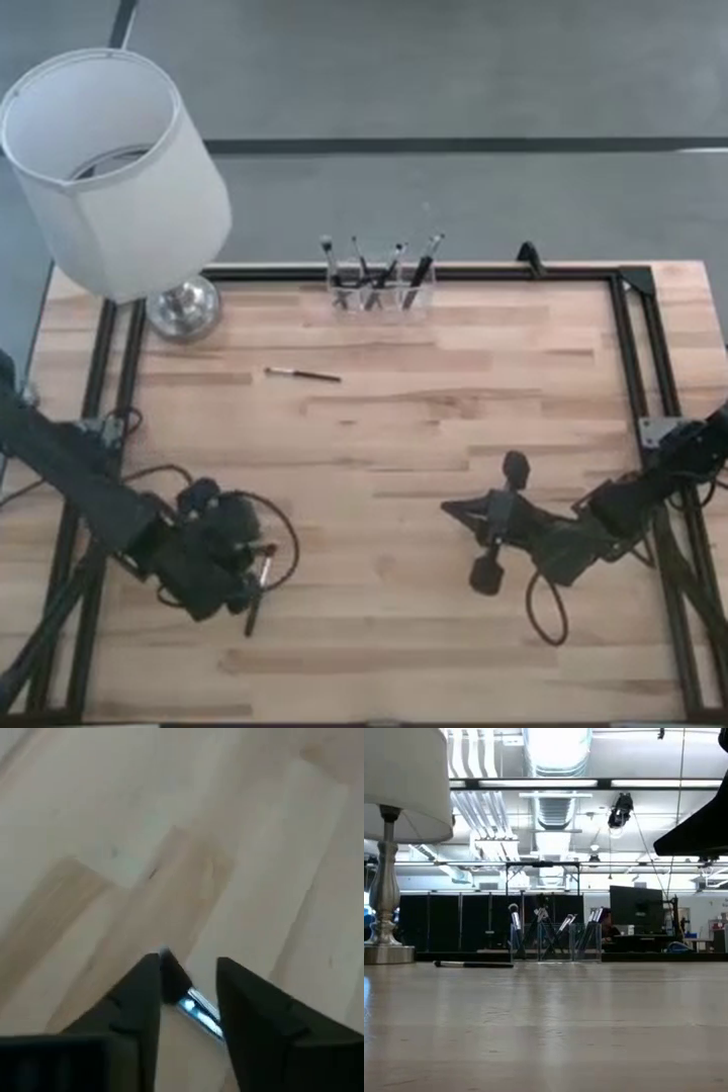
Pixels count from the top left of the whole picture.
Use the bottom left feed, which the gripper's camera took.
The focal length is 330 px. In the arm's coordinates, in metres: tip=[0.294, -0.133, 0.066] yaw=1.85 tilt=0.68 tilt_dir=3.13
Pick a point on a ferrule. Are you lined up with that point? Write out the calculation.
Ferrule: pixel (197, 1011)
Going straight down, the gripper lands at: (155, 984)
Error right in the picture ≈ 0.020 m
Error up in the picture ≈ -0.013 m
Picture right, in the arm's axes = (cos(yaw), sin(yaw)) = (cos(1.85), sin(1.85)) = (-0.276, 0.961)
Picture up, in the arm's axes = (-sin(yaw), cos(yaw)) = (-0.961, -0.276)
Move = error right × picture right + error up × picture up = 0.020 × (-0.276, 0.961) + (-0.013) × (-0.961, -0.276) = (0.007, 0.023) m
Goal = tip + move = (0.294, -0.133) + (0.007, 0.023) = (0.301, -0.110) m
Length of the move = √(0.007² + 0.023²) = 0.024 m
Lined up (within 0.02 m)? 0.024 ≥ 0.02, so no
